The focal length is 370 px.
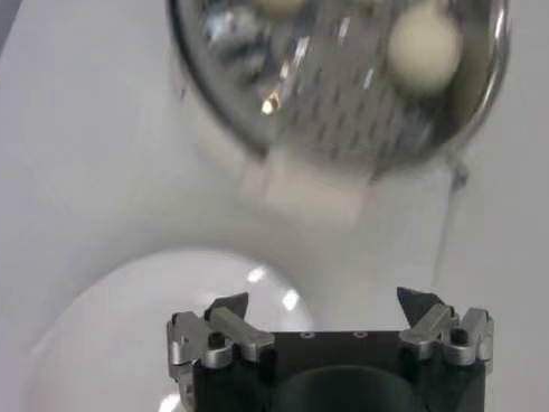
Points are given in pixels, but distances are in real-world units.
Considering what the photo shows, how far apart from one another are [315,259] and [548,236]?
29.1 centimetres

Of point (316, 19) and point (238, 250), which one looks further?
point (238, 250)

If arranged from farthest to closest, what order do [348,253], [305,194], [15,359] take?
1. [348,253]
2. [15,359]
3. [305,194]

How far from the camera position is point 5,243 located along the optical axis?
38.8cm

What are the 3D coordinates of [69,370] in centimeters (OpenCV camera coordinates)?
(-20.6, 16.6, 38.7)

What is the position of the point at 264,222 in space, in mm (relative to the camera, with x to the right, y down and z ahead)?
(-11, 21, 468)

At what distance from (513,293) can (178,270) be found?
410 millimetres

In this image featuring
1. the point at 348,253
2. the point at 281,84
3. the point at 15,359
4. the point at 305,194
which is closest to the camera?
the point at 305,194

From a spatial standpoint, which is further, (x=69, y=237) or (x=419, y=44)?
(x=69, y=237)

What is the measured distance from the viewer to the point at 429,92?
1.180 feet

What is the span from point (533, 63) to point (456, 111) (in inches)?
11.50

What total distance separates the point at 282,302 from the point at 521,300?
297 mm

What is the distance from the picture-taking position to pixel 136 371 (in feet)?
1.350

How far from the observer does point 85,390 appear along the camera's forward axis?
1.296 ft

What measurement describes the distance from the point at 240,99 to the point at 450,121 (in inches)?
7.98

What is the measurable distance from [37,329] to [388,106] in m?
0.419

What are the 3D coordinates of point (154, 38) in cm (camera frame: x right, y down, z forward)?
(-13.8, -19.4, 44.3)

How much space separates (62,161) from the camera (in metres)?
0.407

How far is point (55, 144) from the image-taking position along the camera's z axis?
0.406m

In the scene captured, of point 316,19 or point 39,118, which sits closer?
point 316,19

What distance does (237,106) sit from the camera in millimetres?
293

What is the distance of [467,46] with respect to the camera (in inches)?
13.87

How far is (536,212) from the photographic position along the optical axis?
1.449ft
